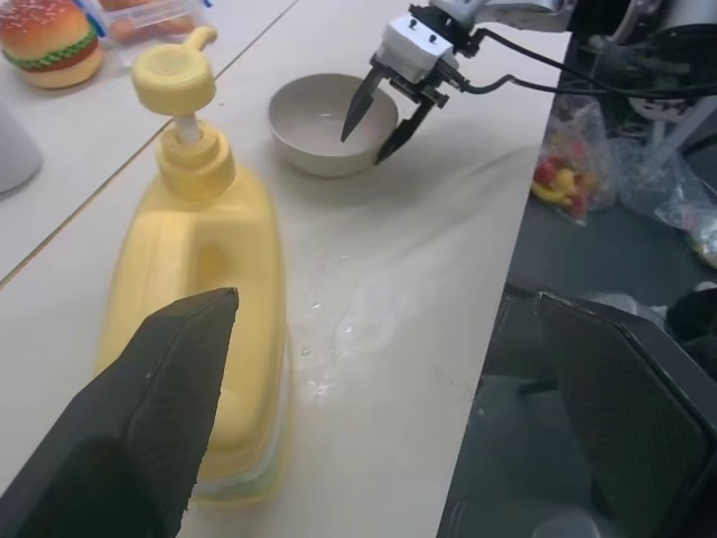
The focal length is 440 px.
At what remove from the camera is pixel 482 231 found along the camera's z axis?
0.406 meters

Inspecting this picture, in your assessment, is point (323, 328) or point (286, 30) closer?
point (323, 328)

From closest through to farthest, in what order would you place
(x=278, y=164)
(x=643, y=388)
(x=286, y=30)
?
(x=643, y=388) < (x=278, y=164) < (x=286, y=30)

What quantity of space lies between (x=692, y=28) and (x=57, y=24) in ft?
1.752

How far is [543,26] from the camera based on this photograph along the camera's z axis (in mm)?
356

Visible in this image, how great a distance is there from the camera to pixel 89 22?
447mm

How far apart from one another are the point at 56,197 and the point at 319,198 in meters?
0.230

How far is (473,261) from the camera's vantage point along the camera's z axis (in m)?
0.387

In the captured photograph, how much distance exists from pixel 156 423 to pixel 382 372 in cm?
27.2

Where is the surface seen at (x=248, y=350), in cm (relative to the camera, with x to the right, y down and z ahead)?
(-3.9, 2.9, 15.8)

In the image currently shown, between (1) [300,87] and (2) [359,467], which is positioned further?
(1) [300,87]

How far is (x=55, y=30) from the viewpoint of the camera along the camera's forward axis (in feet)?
1.361

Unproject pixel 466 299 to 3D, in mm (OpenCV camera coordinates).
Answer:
(89, 24, 363)

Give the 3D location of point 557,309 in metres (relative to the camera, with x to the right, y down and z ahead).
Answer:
(0.042, 0.008, 0.094)

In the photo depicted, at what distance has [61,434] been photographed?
0.056 m

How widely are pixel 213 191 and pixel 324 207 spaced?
9.28 inches

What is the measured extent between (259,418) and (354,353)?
0.577ft

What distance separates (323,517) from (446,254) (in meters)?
0.226

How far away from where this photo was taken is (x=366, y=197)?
413 mm

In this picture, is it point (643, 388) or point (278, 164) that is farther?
point (278, 164)

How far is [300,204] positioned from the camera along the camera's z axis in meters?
0.401

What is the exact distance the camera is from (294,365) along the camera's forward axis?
1.057ft

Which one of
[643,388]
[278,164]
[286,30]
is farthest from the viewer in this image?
[286,30]
